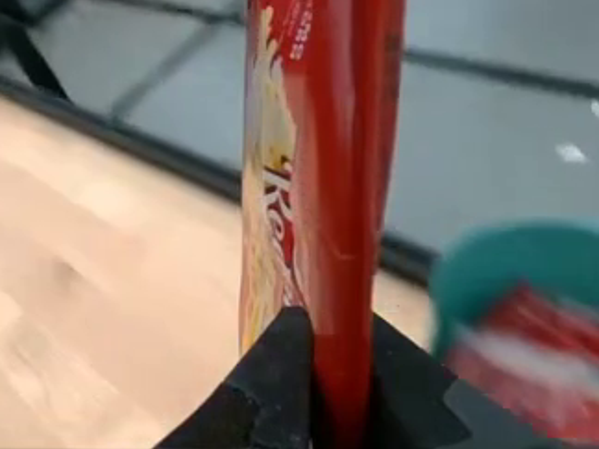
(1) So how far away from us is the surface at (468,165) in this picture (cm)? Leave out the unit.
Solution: 159.3
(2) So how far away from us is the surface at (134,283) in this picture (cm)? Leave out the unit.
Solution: 43.5
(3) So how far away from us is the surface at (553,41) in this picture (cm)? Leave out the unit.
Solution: 174.6
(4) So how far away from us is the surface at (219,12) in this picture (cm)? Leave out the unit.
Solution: 230.8
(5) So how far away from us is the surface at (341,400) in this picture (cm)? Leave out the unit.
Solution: 8.1
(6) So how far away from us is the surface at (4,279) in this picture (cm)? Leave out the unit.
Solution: 47.7
